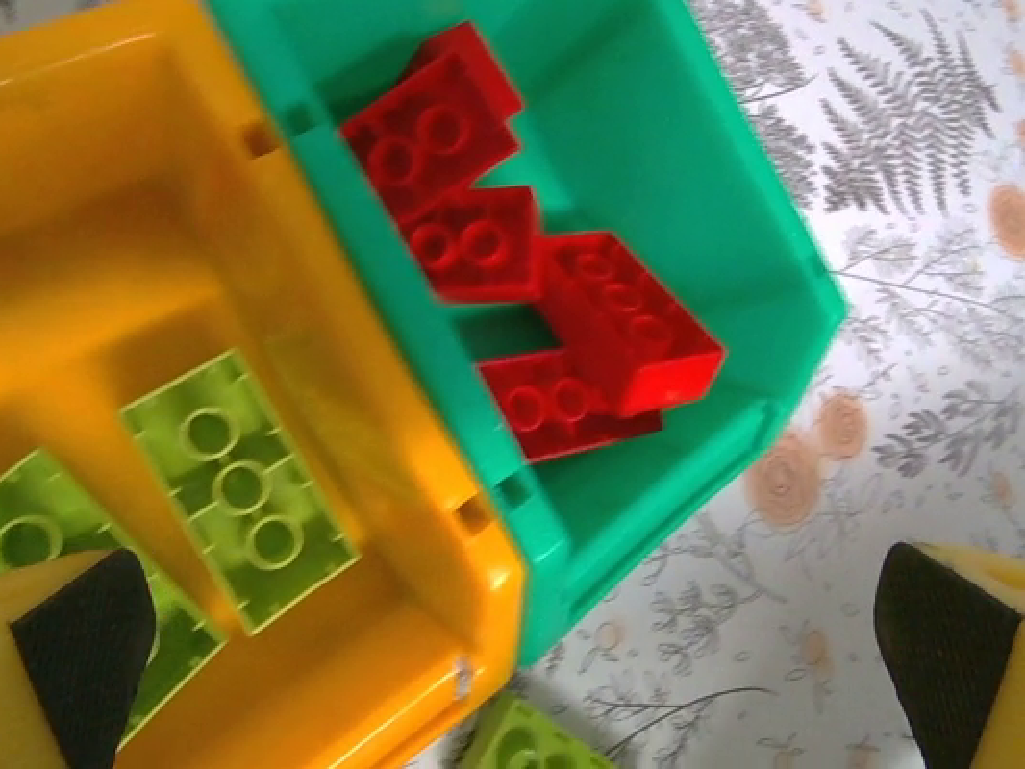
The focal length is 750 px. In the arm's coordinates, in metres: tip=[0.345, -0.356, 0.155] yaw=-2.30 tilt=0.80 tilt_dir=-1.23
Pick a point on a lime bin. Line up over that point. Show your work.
Lime bin: pixel (29, 173)
Going straight down, the gripper lands at: (318, 532)
Offset right in the image: about -0.072 m
Offset up in the image: about 0.082 m
Image right, in the arm's axes = (cos(yaw), sin(yaw)) = (cos(-2.30), sin(-2.30)) = (-0.666, -0.746)
Image up, in the arm's axes = (-sin(yaw), cos(yaw)) = (0.746, -0.666)
Move = offset right * image right + offset up * image up = -0.072 * (-0.666, -0.746) + 0.082 * (0.746, -0.666) = (0.109, -0.001) m
New position = tip + move = (0.345, -0.356) + (0.109, -0.001) = (0.454, -0.357) m
Length of the move = sqrt(0.109^2 + (-0.001)^2) = 0.109 m
Lined up before the move (within 0.02 m)? 0.109 >= 0.02, so no
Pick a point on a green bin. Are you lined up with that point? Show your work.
Green bin: pixel (743, 212)
Going straight down, the gripper lands at: (318, 532)
Offset right in the image: about 0.105 m
Offset up in the image: about 0.086 m
Image right, in the arm's axes = (cos(yaw), sin(yaw)) = (cos(-2.30), sin(-2.30)) = (-0.666, -0.746)
Image up, in the arm's axes = (-sin(yaw), cos(yaw)) = (0.746, -0.666)
Move = offset right * image right + offset up * image up = 0.105 * (-0.666, -0.746) + 0.086 * (0.746, -0.666) = (-0.006, -0.136) m
New position = tip + move = (0.345, -0.356) + (-0.006, -0.136) = (0.339, -0.492) m
Length of the move = sqrt((-0.006)^2 + (-0.136)^2) = 0.136 m
Lined up (within 0.02 m)? 0.136 >= 0.02, so no
